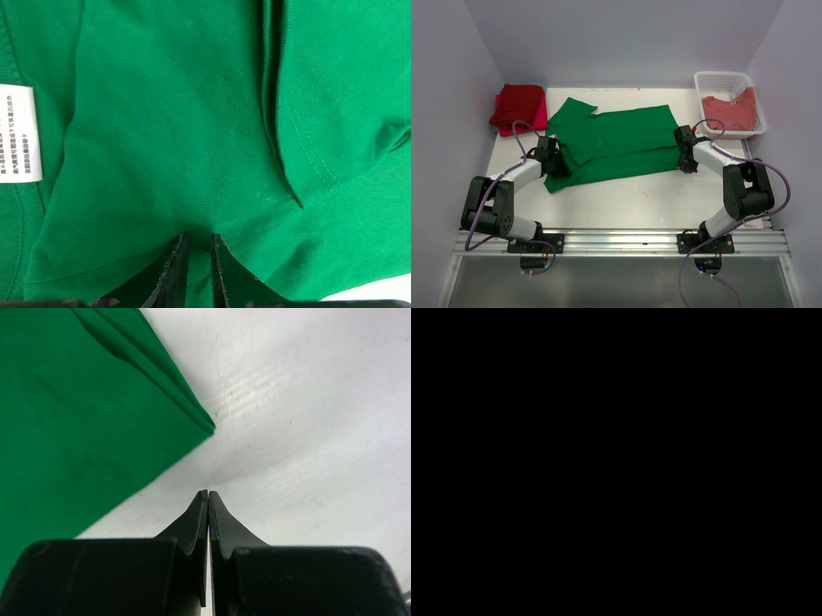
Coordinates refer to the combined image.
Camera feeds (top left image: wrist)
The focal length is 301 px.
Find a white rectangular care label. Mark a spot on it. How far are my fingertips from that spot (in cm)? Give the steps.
Where the fingertips would meet: at (199, 236), depth ≈ 14.8 cm
White rectangular care label: at (2, 133), depth ≈ 10.6 cm
Forward = object depth - fingertip depth = 10.6 - 14.8 = -4.2 cm
Right of the fingertips ≈ -6.8 cm
Down from the fingertips ≈ -4.4 cm
Distance = √(forward² + right² + down²) = √((-4.2)² + (-6.8)² + (-4.4)²) = 9.1 cm
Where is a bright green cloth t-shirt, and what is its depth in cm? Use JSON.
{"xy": [158, 138], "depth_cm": 12.1}
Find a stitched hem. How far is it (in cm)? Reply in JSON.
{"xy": [307, 154], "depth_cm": 14.7}
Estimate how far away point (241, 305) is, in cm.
6.7
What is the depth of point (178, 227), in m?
0.139
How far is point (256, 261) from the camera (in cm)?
16.3
